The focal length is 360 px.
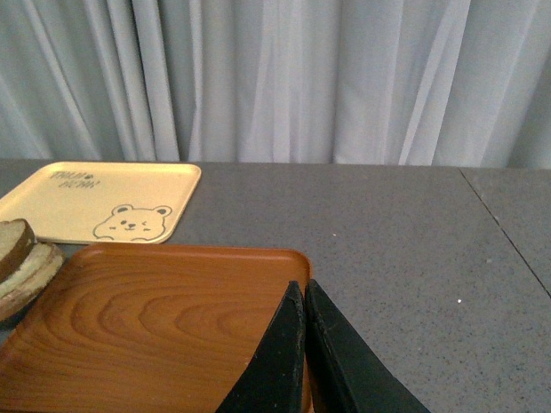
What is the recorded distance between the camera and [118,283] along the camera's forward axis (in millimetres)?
425

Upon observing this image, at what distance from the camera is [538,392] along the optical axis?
31.2cm

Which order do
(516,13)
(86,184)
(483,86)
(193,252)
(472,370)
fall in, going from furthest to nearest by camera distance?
(86,184)
(483,86)
(516,13)
(193,252)
(472,370)

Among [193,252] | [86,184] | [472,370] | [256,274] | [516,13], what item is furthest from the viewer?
[86,184]

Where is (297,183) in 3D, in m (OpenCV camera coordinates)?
(0.038, -0.041, 0.629)

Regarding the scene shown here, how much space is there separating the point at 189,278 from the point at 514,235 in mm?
452

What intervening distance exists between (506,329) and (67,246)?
0.55 metres

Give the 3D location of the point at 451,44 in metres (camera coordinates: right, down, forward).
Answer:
(0.260, -0.240, 0.524)

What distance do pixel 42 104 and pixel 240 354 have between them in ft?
2.09

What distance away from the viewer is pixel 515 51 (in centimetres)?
53.0

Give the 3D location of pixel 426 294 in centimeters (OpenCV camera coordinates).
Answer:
(17.5, 10.3, 40.9)

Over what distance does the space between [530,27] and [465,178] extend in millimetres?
245

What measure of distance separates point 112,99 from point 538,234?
720 millimetres

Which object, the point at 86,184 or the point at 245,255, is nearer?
the point at 245,255

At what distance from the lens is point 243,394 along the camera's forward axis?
60 millimetres

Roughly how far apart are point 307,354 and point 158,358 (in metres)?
0.30

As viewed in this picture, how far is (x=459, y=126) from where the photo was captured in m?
0.61

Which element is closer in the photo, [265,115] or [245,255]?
[245,255]

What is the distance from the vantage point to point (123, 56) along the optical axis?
58.4 centimetres

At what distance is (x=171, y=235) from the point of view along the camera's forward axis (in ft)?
1.66

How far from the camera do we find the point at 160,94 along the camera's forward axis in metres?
0.62

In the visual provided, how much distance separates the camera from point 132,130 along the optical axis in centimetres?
67.4

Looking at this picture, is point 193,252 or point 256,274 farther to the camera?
point 193,252
